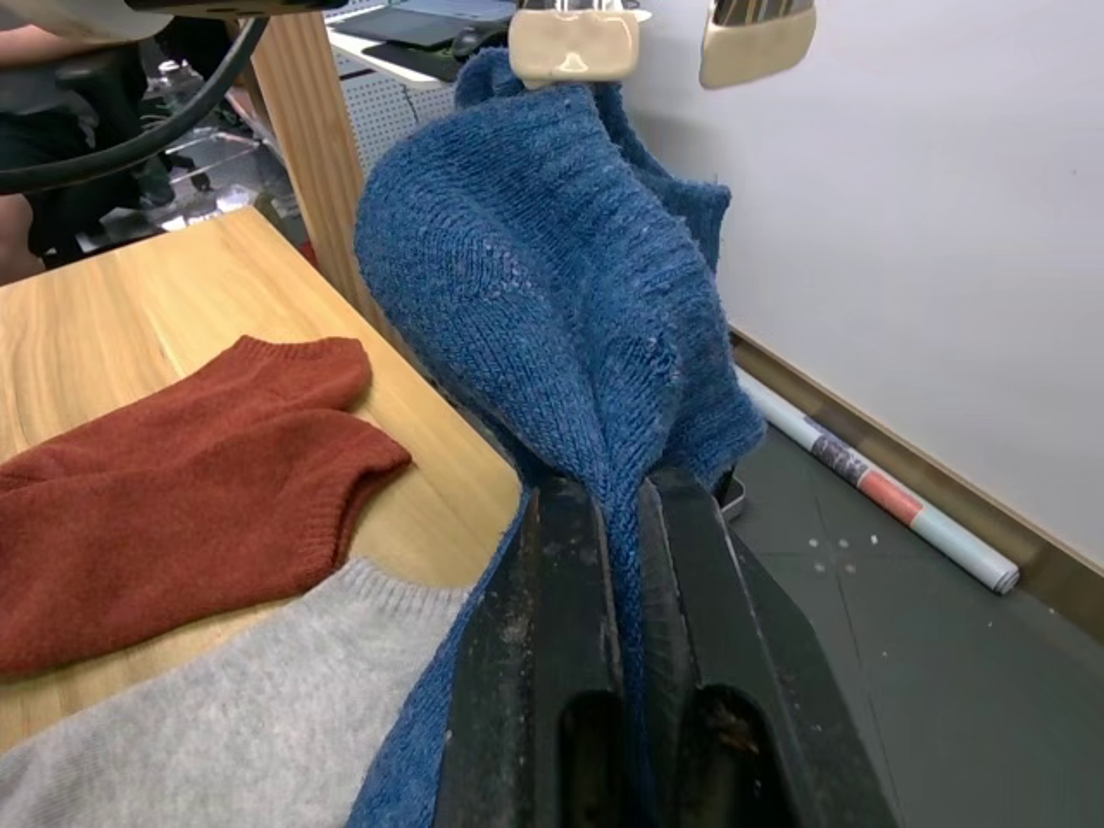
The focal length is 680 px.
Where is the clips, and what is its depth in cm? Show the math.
Position in the image: (578, 40)
Opposite edges: (509, 43), (639, 43)
Apparent size = 639 - 509 = 130 px
Real size ≈ 2.6 cm
Distance from the camera = focal length · real size / apparent size = 680 · 2.6 / 130 = 13.6 cm
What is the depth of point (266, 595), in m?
0.261
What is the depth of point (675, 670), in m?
0.064
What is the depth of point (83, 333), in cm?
41.5
